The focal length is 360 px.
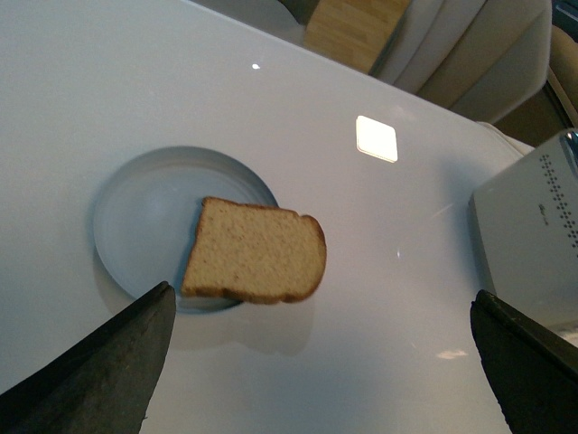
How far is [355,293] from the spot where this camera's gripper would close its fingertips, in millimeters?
352

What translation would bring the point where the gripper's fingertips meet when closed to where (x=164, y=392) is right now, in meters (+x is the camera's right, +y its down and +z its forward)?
(-0.117, 0.128, 0.212)

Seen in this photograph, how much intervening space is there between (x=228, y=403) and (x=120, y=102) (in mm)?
375

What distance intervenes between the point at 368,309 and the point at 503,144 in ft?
1.839

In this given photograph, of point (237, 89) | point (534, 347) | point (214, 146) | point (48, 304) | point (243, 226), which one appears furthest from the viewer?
point (237, 89)

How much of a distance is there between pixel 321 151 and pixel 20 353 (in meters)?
0.426

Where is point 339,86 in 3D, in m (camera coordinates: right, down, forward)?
(0.091, -0.244, 0.647)

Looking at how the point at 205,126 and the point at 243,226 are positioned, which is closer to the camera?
the point at 243,226

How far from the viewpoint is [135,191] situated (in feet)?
1.295

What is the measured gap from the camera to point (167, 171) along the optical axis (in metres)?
0.422

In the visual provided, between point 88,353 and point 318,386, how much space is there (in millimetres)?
336

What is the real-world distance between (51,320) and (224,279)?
15.1 cm

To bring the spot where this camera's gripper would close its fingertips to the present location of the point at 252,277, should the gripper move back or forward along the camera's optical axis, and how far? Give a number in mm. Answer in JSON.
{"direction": "forward", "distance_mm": 255}

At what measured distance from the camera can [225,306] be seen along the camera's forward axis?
0.357 meters

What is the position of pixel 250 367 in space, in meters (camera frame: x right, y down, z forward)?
(-0.037, 0.142, 0.351)

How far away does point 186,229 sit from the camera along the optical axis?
1.287 feet

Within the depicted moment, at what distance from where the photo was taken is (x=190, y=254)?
360 mm

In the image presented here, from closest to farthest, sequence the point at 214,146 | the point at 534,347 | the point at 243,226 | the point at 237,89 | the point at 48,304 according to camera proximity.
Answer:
the point at 534,347
the point at 48,304
the point at 243,226
the point at 214,146
the point at 237,89

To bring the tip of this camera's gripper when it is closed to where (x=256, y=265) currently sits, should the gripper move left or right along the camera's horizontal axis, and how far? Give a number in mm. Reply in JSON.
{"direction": "left", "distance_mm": 41}

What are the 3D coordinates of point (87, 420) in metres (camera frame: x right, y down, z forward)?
(-0.036, 0.036, 0.064)

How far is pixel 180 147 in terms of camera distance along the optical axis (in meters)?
0.422

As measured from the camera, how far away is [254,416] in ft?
1.087

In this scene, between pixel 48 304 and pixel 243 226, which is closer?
pixel 48 304

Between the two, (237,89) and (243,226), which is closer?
(243,226)

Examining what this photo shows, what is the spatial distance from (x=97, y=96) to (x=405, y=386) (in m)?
0.504

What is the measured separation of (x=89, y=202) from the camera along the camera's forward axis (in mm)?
372

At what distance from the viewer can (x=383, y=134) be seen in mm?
626
